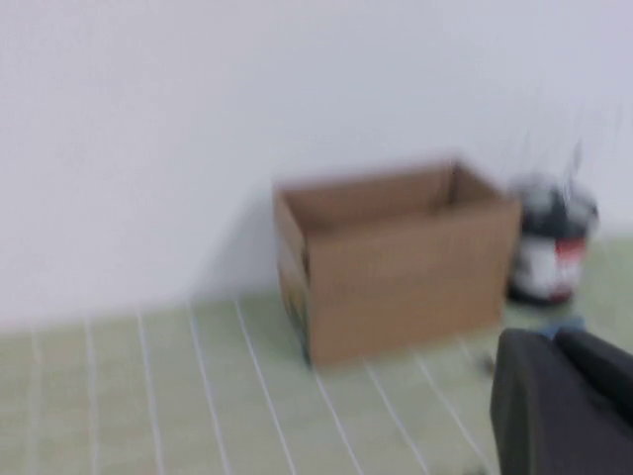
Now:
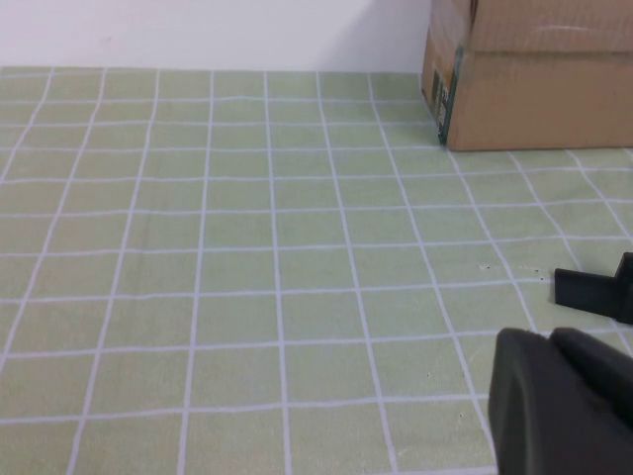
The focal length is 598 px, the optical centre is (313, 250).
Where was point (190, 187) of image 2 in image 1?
[79, 472]
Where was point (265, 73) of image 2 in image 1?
[140, 319]
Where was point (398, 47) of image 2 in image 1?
[255, 271]
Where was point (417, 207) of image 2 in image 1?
[294, 443]
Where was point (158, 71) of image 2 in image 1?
[34, 336]
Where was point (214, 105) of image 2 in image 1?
[93, 363]
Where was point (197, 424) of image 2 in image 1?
out of view
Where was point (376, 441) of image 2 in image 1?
out of view
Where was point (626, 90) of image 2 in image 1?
[445, 296]
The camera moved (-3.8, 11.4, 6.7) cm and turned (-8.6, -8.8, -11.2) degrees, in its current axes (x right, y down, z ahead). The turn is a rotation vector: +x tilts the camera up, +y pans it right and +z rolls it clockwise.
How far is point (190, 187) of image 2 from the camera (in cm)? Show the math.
Match in image 1: (79, 472)
Lens distortion: small
Without the rotation = (79, 472) rotated by (8.6, 8.8, 11.2) degrees = (159, 331)
Parallax in y = 331 - 187 = 144 px
Pixels from centre = 331 - 250 = 81 px
Depth = (focal length * move down - pixels from centre * move ahead) / parallax = (598 * 11.4 - 81 * 6.7) / 144 = (6817.2 - 542.7) / 144 = 6274.5 / 144 = 43.6 cm
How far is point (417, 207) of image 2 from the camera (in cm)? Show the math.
Match in image 1: (294, 443)
Lens distortion: small
Without the rotation = (294, 443) rotated by (8.6, 8.8, 11.2) degrees = (357, 350)
Parallax in y = 350 - 207 = 143 px
Pixels from centre = 350 - 250 = 100 px
Depth = (focal length * move down - pixels from centre * move ahead) / parallax = (598 * 11.4 - 100 * 6.7) / 143 = (6817.2 - 670) / 143 = 6147.2 / 143 = 43.0 cm
